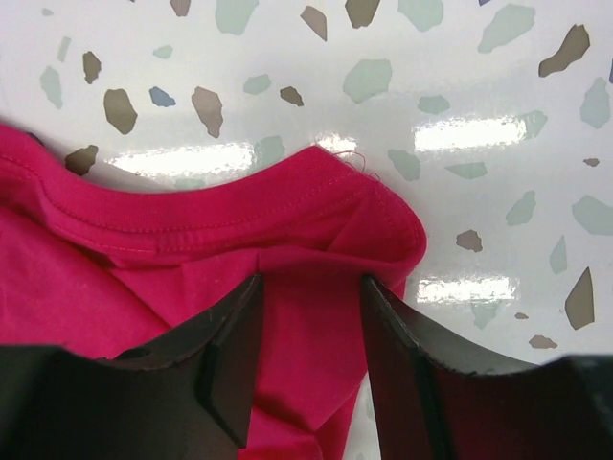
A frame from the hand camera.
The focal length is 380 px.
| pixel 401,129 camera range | 14.7 centimeters |
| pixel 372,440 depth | 18.8 centimeters |
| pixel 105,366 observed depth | 4.1 centimeters |
